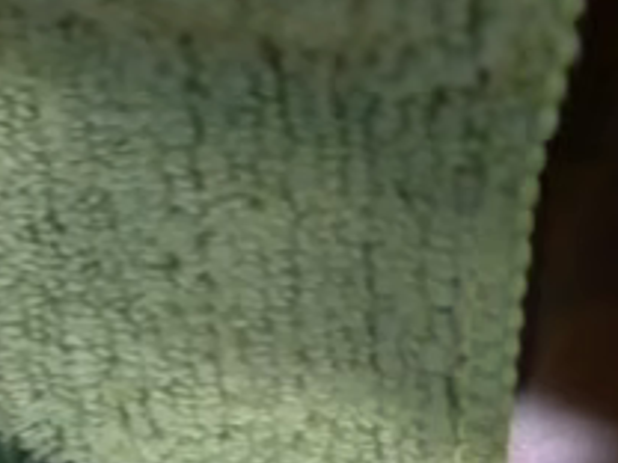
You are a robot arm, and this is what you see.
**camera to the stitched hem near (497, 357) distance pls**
The stitched hem near (497, 357) lies at roughly 84 millimetres from the camera.

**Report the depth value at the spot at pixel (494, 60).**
The camera is separated from the spot at pixel (494, 60) by 73 millimetres.

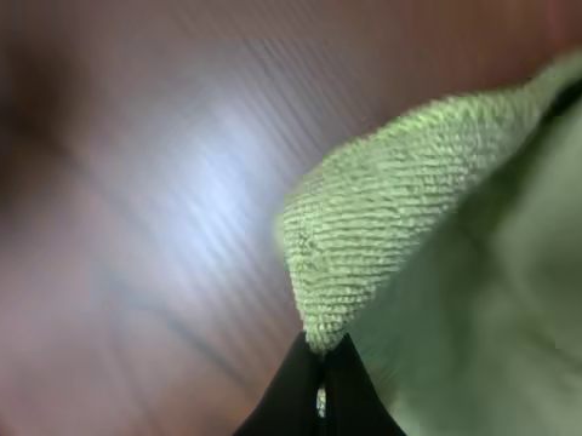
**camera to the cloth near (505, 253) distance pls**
The cloth near (505, 253) lies at roughly 151 millimetres from the camera.

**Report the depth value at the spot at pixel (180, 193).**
The camera is separated from the spot at pixel (180, 193) by 199 millimetres.

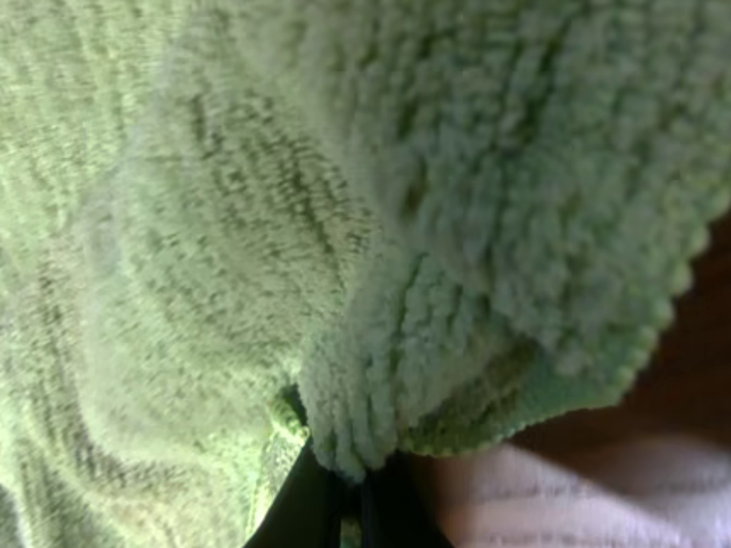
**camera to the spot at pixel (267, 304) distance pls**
The spot at pixel (267, 304) lies at roughly 101 millimetres from the camera.

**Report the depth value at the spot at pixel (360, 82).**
The camera is separated from the spot at pixel (360, 82) by 76 millimetres.

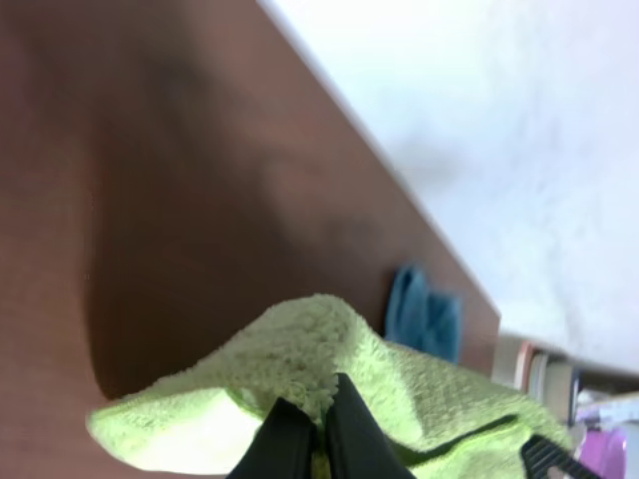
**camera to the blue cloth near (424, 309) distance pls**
The blue cloth near (424, 309) lies at roughly 510 millimetres from the camera.

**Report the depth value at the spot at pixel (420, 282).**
The camera is separated from the spot at pixel (420, 282) by 511 millimetres.

